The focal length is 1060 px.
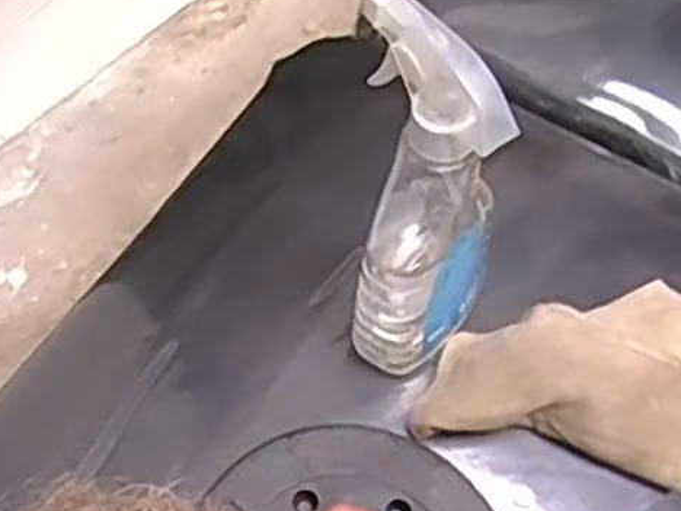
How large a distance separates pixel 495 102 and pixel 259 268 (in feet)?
0.790

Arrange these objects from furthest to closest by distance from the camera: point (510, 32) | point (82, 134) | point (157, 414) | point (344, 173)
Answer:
point (82, 134), point (510, 32), point (344, 173), point (157, 414)

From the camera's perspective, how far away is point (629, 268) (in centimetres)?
72.0

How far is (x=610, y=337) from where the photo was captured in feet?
1.917

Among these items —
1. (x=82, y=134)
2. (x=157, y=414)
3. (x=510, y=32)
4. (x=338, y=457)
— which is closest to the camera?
(x=338, y=457)

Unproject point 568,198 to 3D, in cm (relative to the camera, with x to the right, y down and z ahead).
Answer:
(14.9, -3.7, 71.5)

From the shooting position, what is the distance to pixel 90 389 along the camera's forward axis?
0.626 metres

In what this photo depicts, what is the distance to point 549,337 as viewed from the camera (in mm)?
582

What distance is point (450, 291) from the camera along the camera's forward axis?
56.7 cm

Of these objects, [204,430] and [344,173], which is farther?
[344,173]

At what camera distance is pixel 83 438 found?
24.14 inches

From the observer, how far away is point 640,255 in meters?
0.726

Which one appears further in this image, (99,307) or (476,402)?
(99,307)

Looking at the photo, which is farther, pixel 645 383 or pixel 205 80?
pixel 205 80

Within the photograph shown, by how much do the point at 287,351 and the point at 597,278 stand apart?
0.712 ft

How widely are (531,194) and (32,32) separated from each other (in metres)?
1.461

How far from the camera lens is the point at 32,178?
4.616 feet

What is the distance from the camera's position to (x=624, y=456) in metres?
0.587

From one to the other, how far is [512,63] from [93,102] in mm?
816

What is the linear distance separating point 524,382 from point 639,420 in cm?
6.6

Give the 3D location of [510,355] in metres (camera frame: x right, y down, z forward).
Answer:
(0.092, 0.055, 0.583)

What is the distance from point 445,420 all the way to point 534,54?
33.8 cm

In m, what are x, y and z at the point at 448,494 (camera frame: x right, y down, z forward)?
(0.057, 0.126, 0.560)
